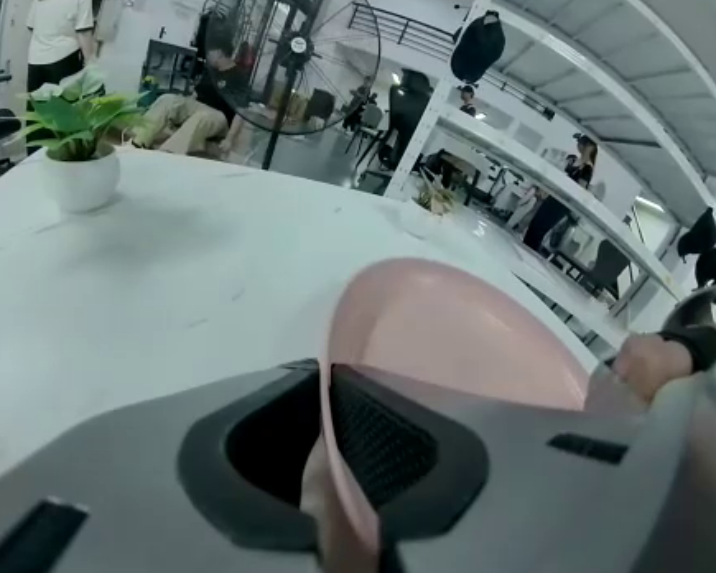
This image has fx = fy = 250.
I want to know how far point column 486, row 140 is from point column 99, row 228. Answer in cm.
Roughly 103.8 cm.
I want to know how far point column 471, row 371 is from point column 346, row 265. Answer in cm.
Roughly 13.4 cm.
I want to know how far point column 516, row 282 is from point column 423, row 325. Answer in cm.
Roughly 34.0 cm.
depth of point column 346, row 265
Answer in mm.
Roughly 226 mm.
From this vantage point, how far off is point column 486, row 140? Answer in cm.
Roughly 76.3 cm.
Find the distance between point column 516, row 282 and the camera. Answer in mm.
Roughly 429 mm.
